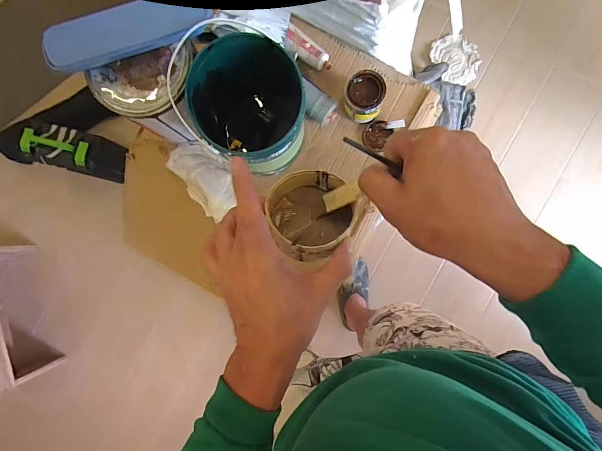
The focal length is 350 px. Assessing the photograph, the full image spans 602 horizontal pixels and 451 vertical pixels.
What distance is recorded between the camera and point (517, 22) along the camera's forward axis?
118.6 cm

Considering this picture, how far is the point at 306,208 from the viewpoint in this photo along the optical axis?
14.35 inches

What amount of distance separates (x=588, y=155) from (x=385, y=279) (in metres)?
0.825

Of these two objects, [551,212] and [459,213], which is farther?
[551,212]

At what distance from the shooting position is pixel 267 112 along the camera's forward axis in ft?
2.093

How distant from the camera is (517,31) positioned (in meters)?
1.188

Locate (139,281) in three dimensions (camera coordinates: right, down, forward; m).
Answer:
(-0.687, 0.239, 1.473)

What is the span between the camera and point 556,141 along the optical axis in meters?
1.210

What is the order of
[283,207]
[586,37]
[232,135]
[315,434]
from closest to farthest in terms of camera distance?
1. [315,434]
2. [283,207]
3. [232,135]
4. [586,37]

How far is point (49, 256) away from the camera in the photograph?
1287 mm

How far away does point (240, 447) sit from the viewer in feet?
0.866

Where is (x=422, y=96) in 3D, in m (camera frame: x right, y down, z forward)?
(0.234, -0.249, 0.666)

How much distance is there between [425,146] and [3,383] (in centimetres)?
138.7

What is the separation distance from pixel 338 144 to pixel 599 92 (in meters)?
1.104

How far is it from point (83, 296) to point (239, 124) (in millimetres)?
1131

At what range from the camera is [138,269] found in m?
1.450

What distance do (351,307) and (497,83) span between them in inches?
36.48

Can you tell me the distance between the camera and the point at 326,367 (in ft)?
1.742

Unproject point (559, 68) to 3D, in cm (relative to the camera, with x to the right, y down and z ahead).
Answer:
(88.8, -53.9, 119.2)

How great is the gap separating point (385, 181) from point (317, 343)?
1003 millimetres

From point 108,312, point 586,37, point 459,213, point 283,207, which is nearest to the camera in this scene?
point 459,213

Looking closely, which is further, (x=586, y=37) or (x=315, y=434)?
(x=586, y=37)

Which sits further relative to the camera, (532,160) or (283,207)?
(532,160)
